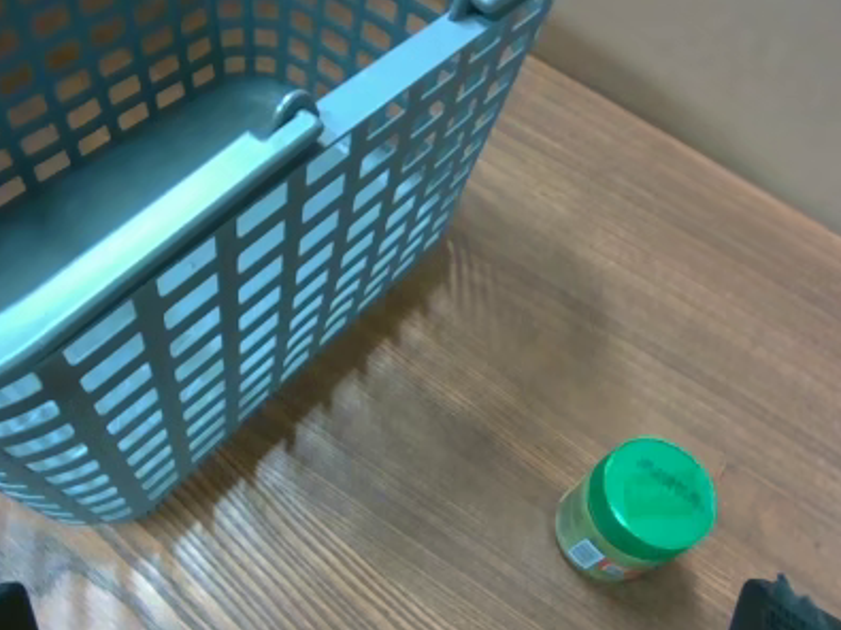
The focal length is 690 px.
the jar @ (637, 511) width, estimated (cm) ... 6.2
the jar @ (637, 511) span (cm) ... 9.7
